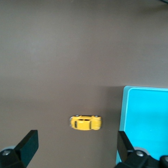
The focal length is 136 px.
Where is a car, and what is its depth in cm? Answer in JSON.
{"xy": [85, 123], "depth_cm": 46.3}
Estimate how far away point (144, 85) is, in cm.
46.5
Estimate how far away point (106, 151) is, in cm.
50.1
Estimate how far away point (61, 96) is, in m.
0.483
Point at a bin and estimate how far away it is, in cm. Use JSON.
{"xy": [161, 118], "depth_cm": 47.6}
